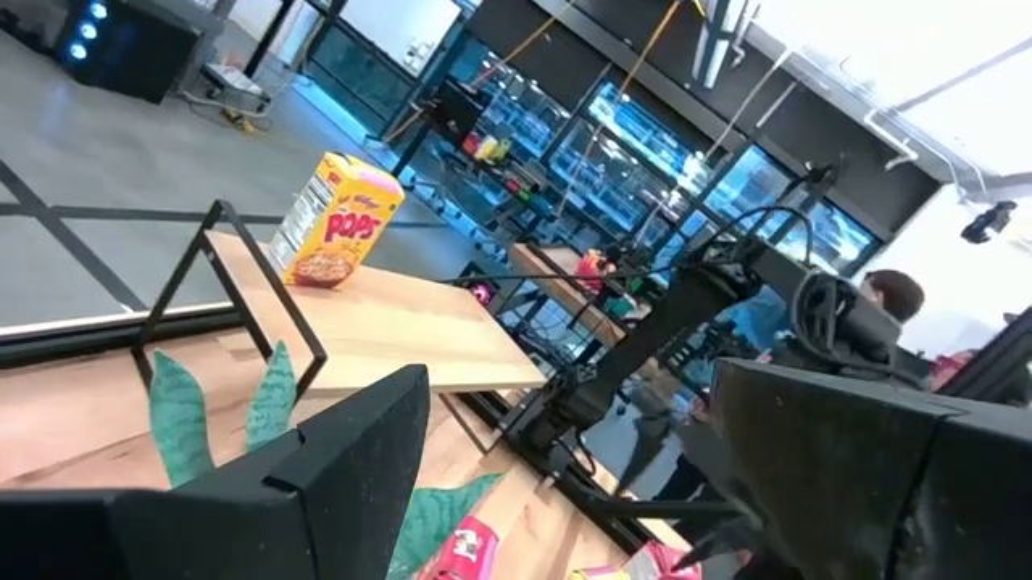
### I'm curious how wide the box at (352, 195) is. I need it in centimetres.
Probably around 8.3 cm.

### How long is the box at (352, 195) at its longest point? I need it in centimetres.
About 13.0 cm, I think.

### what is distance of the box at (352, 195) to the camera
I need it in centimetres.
That's 45.6 cm.

